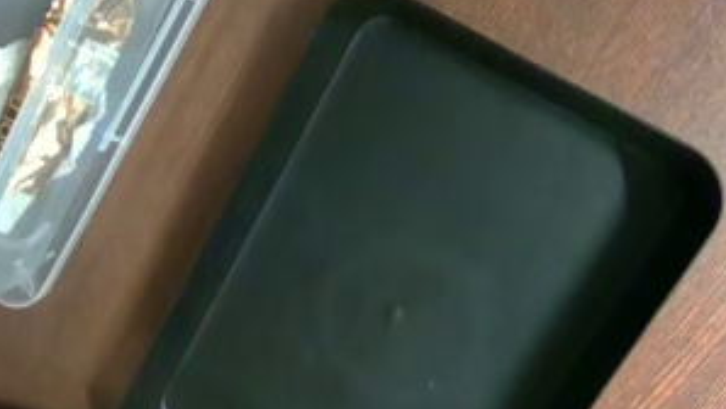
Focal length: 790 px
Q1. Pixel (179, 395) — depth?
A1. Looking through the camera, pixel (179, 395) is about 42.9 centimetres away.

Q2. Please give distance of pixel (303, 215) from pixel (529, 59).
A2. A straight line from pixel (303, 215) to pixel (529, 59) would be 13.3 centimetres long.

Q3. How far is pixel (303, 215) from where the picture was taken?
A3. The distance between the lens and pixel (303, 215) is 40.2 centimetres.

